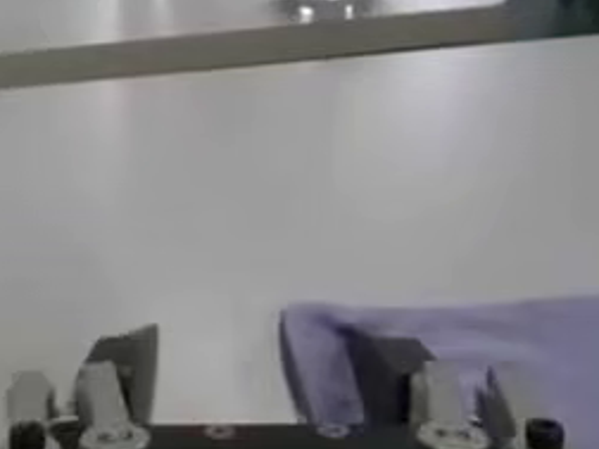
- is the camera less than 100mm away from the point at [274, 378]
- no
- Which has the lower depth value, the point at [260, 253] or the point at [10, 329]?
- The point at [10, 329] is closer.
- What's the distance from my viewpoint to the point at [381, 302]?
- I'd say 258mm.
- Along the optical axis, what's the offset from the point at [39, 226] to the point at [474, 148]?
- My estimate is 57mm.
- If I'm looking through this camera, how far away is the point at [186, 288]?
- That's 259mm.
- How far from the point at [10, 329] is the point at [186, 288]?
- Around 57mm, point to point.
